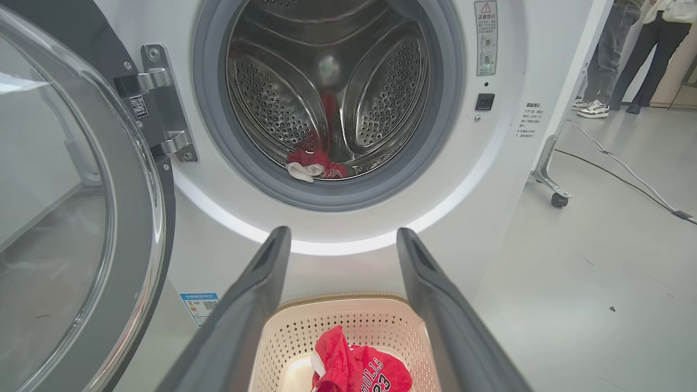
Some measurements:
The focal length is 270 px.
* **the point at (556, 187) distance from lens:** 0.920 m
* **the point at (557, 299) range from camera:** 0.586 m
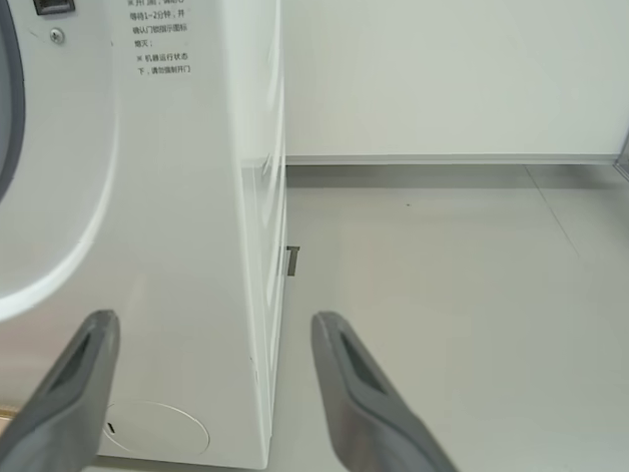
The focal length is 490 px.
* **the point at (140, 274) distance from lens:** 0.303 m
* **the point at (581, 300) range from camera:** 0.719 m
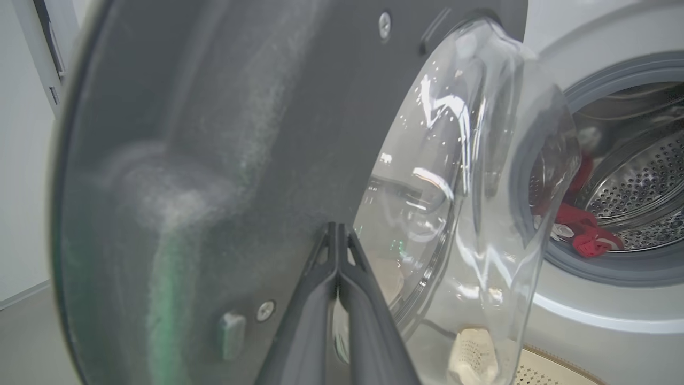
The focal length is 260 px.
* **the point at (626, 170) distance from lens:** 0.523 m
* **the point at (625, 295) range from camera:** 0.352 m
